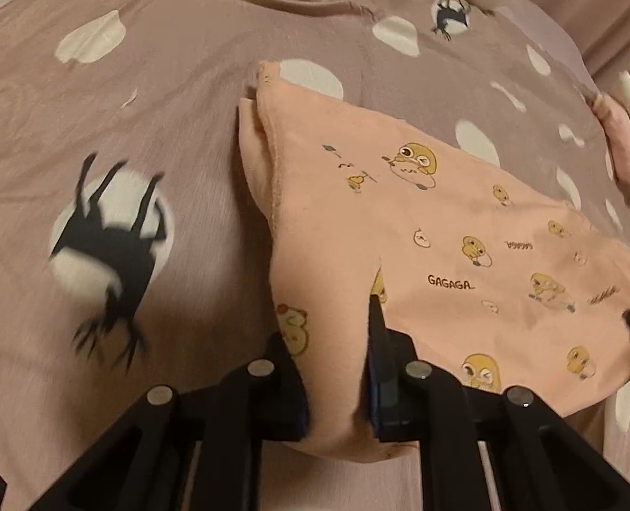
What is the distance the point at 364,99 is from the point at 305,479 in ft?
0.899

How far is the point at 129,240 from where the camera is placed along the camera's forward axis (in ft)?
0.480

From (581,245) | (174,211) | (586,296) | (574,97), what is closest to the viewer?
(174,211)

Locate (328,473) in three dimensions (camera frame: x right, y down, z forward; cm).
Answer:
(0.4, 10.2, 13.2)

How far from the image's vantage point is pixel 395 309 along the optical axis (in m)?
0.147

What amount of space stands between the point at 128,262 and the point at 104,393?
0.063 metres

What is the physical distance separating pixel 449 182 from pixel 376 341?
162mm

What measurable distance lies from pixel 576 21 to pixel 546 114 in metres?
1.040

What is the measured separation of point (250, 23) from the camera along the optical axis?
9.83 inches

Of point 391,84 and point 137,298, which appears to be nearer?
point 137,298

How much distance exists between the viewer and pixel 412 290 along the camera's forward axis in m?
0.156

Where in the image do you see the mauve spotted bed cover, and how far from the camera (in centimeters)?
(72, 138), 14.9 centimeters

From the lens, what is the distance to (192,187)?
0.171 m

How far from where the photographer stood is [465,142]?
0.973ft

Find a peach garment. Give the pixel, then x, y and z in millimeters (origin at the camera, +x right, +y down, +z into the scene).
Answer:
(452, 247), at (81, -4, 185)

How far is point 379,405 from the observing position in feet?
0.243

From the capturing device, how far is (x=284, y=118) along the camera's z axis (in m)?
0.170

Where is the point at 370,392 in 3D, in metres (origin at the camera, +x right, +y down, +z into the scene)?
(0.014, 0.036, 0.081)

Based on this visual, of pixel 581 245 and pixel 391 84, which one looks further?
pixel 391 84
